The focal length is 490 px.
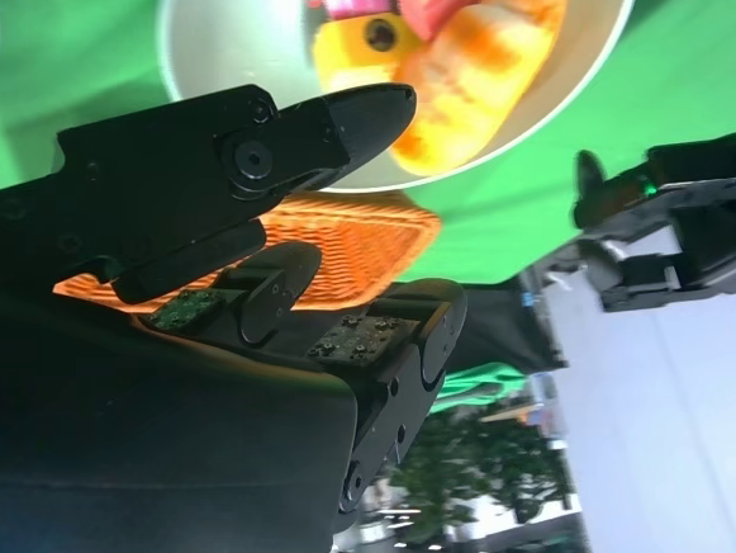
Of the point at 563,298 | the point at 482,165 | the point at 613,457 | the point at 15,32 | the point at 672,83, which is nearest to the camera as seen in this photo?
the point at 15,32

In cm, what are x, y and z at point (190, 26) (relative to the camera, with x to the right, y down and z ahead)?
(-7.4, -10.5, 20.3)

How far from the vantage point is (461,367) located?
1.038m

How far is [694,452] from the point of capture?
192.8cm

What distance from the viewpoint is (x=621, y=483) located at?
2206mm

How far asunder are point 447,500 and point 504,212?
3.908 metres

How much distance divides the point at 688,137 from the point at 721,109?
0.123 ft

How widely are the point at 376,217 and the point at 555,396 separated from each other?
0.947 m

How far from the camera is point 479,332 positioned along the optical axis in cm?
108.1

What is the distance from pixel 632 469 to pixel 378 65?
2.459m

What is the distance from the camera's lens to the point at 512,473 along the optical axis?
4.167m

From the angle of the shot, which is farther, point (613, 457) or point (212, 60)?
point (613, 457)

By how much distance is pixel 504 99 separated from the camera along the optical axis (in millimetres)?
209

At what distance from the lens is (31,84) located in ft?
0.974

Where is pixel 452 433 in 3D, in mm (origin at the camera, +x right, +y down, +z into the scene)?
(707, 1304, 4091)

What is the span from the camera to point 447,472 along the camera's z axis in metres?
4.003

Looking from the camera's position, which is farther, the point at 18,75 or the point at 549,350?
the point at 549,350

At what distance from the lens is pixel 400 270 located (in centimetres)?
45.5

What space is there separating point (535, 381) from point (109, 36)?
110.4 centimetres

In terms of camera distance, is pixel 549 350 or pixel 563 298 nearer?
pixel 549 350

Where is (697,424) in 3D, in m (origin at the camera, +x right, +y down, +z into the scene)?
(1.302, 0.584, 1.923)

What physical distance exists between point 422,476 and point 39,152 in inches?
157.98

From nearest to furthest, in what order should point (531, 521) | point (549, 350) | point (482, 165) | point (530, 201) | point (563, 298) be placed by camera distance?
point (482, 165)
point (530, 201)
point (549, 350)
point (563, 298)
point (531, 521)
